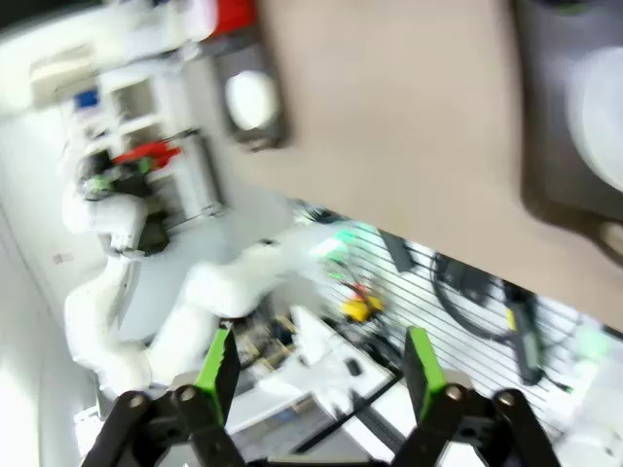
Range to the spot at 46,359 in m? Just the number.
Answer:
2.94
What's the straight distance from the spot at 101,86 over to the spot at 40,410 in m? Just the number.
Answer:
3.61
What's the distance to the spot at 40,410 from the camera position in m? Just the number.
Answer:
2.26
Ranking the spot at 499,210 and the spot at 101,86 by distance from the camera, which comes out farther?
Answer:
spot at 101,86
